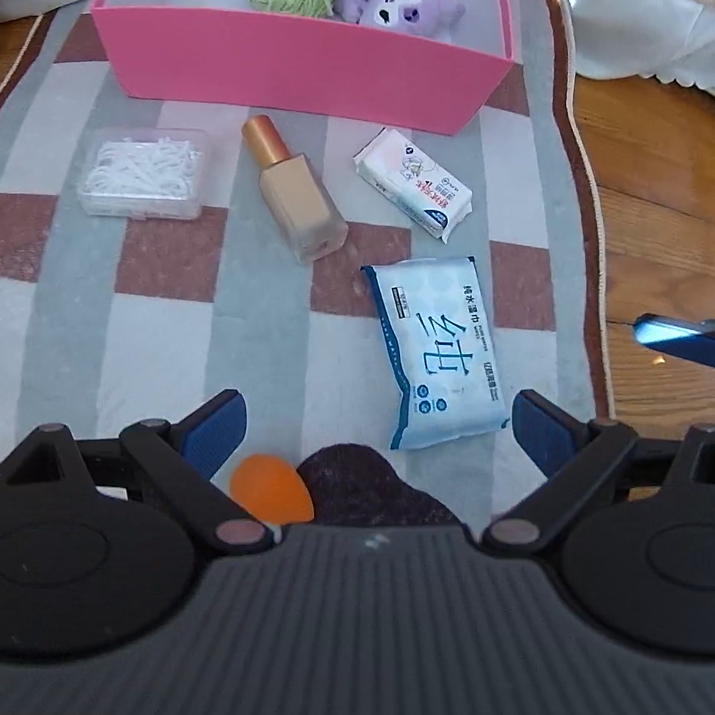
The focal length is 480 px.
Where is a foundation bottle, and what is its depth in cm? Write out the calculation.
Position in the image: (294, 198)
Endpoints: (265, 201), (314, 171)
Size in pixels = √((314 − 265)² + (201 − 171)²) = 57 px
True size ≈ 3.9 cm
Depth = focal length × true size / size in pixels = 480 × 3.9 / 57 = 32.8 cm
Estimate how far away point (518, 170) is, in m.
0.404
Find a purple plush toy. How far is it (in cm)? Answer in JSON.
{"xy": [402, 7], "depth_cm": 35.2}
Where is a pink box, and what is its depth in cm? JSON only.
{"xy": [302, 57], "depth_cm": 28.5}
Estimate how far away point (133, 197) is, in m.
0.286
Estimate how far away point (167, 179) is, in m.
0.293
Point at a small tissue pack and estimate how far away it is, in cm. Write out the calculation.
Position in the image: (412, 185)
Endpoints: (366, 144), (462, 221)
Size in pixels = √((462 − 366)² + (221 − 144)²) = 123 px
True size ≈ 9.2 cm
Depth = focal length × true size / size in pixels = 480 × 9.2 / 123 = 35.9 cm
